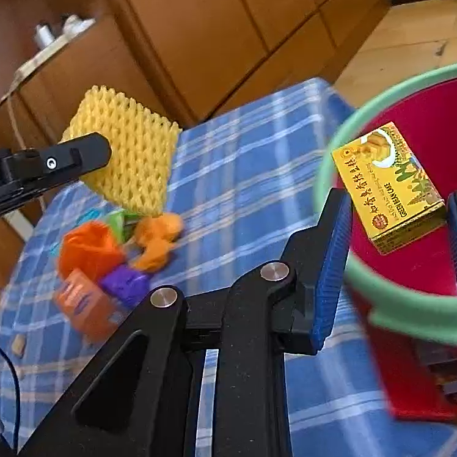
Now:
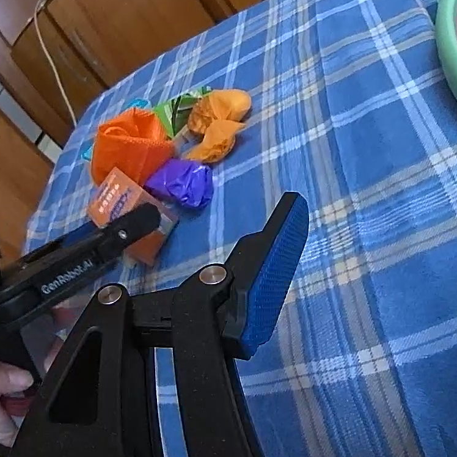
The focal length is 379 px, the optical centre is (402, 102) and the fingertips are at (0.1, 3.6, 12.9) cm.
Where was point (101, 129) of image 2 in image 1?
[66, 237]
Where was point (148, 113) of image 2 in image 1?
[103, 225]
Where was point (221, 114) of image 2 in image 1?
[159, 233]
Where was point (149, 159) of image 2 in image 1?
[103, 263]
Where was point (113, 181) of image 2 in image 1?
[76, 280]
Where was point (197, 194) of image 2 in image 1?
[138, 296]
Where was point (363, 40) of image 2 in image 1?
[271, 178]
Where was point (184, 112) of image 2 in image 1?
[131, 226]
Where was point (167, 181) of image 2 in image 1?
[116, 283]
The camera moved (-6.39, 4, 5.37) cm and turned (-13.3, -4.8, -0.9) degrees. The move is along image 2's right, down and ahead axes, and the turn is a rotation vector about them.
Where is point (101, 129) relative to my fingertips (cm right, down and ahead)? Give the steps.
In image 1: (66, 237)
Lens distortion: too large to triangulate
Depth ≈ 20.1 cm
Right of the camera ≈ -21.0 cm
Down from the camera ≈ 1.9 cm
Offset = (right, down, depth) - fingertips = (-21.0, 1.9, 20.1) - (0.1, 3.6, 12.9) = (-21.1, -1.7, 7.2) cm
If I closed now, would that point be between the fingertips? no
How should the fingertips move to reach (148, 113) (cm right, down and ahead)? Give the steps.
In image 1: (103, 225)
Lens distortion: too large to triangulate
Depth ≈ 25.5 cm
Right of the camera ≈ -20.5 cm
Down from the camera ≈ 0.9 cm
Offset = (right, down, depth) - fingertips = (-20.5, 0.9, 25.5) - (0.1, 3.6, 12.9) = (-20.6, -2.7, 12.6) cm
If I closed now, would that point be between the fingertips? no
